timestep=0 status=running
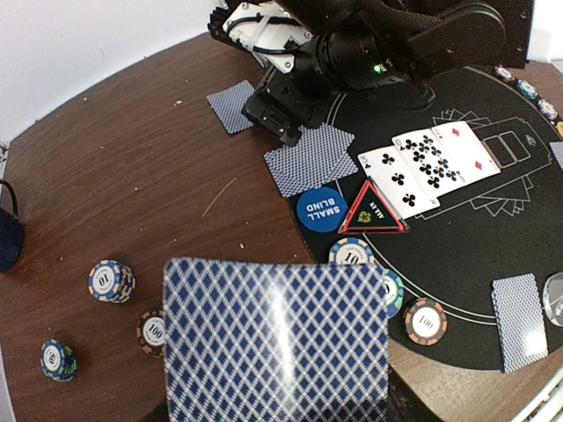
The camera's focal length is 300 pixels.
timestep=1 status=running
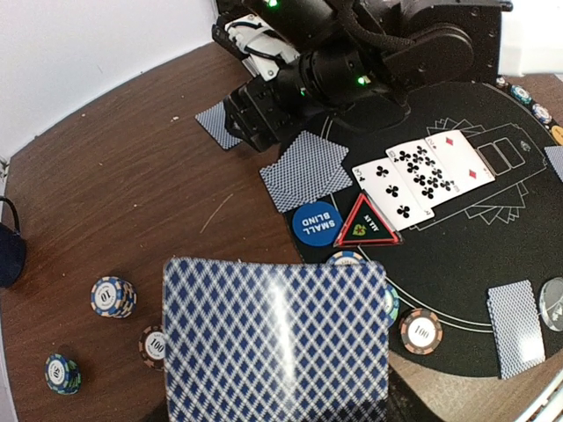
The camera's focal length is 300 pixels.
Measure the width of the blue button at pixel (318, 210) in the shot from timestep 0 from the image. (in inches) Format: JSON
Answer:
{"answer_in": 1.9}
